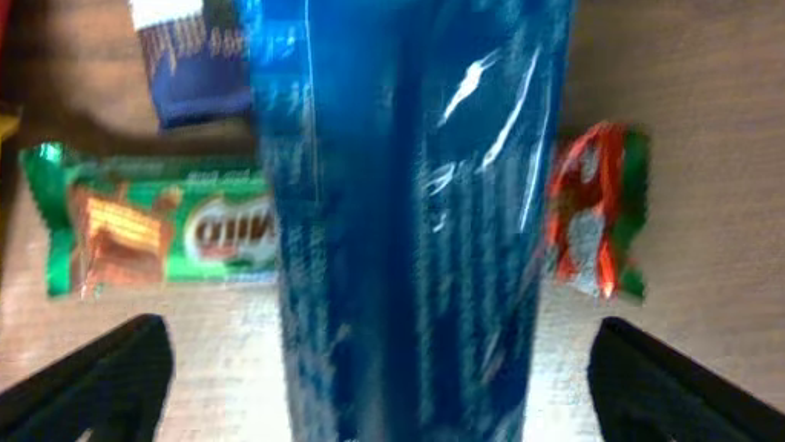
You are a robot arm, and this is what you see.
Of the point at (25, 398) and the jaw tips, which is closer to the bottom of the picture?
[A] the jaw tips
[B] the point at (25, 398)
[B]
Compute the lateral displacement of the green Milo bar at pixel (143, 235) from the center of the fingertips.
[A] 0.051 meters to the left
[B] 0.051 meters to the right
[A]
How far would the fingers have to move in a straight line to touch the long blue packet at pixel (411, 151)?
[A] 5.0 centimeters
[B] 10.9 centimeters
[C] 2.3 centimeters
[A]
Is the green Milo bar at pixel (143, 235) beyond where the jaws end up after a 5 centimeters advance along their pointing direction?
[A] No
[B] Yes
[A]
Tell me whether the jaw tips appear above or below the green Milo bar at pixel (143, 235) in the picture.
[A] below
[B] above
[A]
